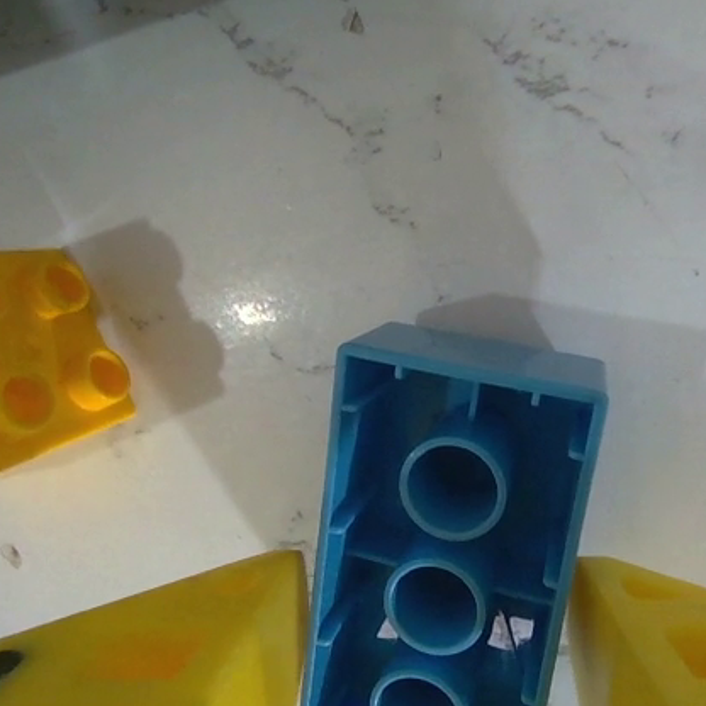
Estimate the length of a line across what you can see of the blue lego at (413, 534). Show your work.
Actual size ≈ 3.1 cm
Edges: (321, 525), (576, 552)
Apparent size = √((576 - 321)² + (552 - 525)²) = 256 px
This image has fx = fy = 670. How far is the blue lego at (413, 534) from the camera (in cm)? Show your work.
Depth = focal length · actual size / apparent size = 670 · 3.1 / 256 = 8.1 cm
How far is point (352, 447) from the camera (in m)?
0.087
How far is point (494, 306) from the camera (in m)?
0.098
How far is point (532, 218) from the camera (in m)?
0.095
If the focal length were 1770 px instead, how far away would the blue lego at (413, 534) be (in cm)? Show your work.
Depth = focal length · actual size / apparent size = 1770 · 3.1 / 256 = 21.4 cm
